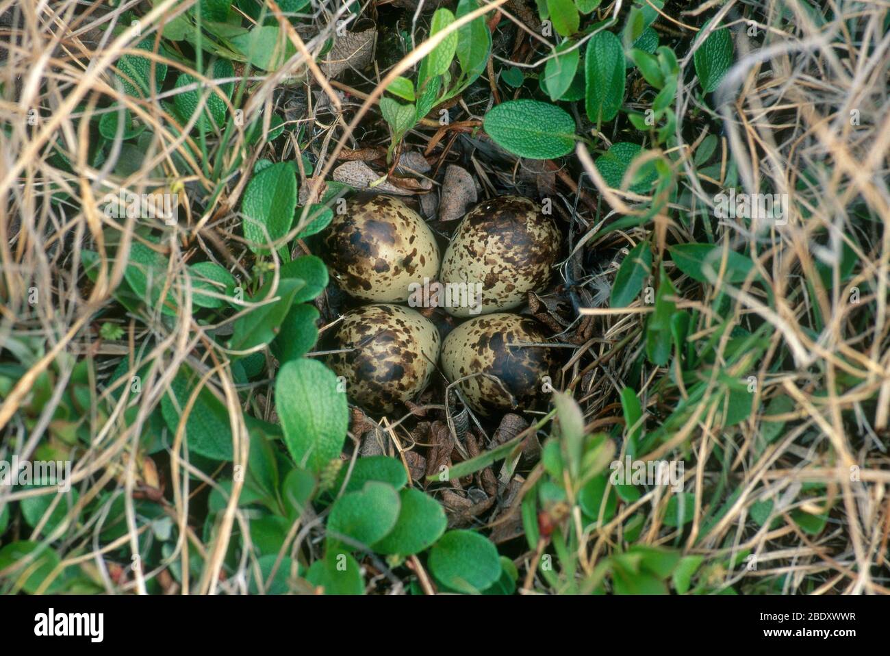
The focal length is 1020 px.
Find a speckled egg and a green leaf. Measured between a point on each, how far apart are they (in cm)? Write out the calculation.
Speckled egg: pixel (501, 254), depth: about 24.9 cm
Green leaf: pixel (311, 412), depth: about 21.8 cm
Offset across the image: about 5.6 cm
Depth offset = 24.9 - 21.8 = 3.1 cm
Straight-line distance = sqrt(offset across the image^2 + depth offset^2) = sqrt(5.6^2 + 3.1^2) = 6.4 cm
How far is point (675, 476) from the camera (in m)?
0.215
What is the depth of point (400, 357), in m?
0.244
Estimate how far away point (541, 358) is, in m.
0.248
